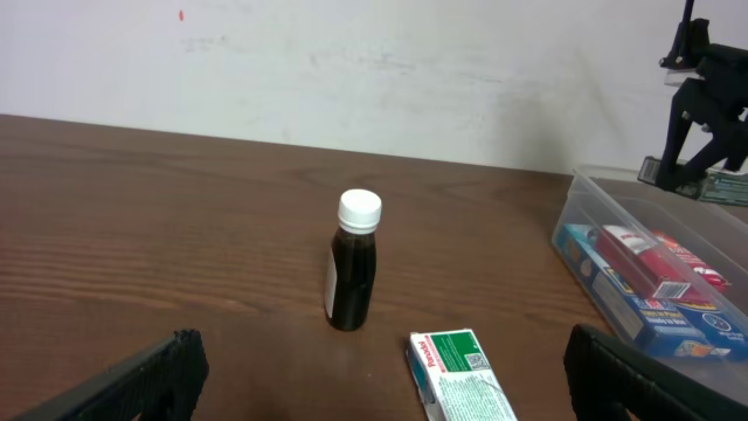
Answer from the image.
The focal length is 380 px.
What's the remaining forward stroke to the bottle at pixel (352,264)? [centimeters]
16.1

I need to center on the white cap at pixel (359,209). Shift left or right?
left

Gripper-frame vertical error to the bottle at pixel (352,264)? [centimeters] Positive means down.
+8.5

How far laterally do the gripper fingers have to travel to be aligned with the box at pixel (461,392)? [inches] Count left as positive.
-2.2

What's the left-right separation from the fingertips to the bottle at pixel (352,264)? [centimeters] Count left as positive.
+1.6

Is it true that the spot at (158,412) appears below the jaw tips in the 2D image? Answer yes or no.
yes

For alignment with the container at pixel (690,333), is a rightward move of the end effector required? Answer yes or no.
yes

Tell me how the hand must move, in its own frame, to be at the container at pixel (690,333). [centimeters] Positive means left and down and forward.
-26.4, +15.8, +16.7

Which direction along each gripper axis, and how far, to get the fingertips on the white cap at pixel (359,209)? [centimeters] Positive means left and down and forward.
+1.1, +4.1, +16.3

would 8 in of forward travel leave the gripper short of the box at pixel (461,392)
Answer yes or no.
no

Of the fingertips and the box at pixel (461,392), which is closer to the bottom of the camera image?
the box at pixel (461,392)

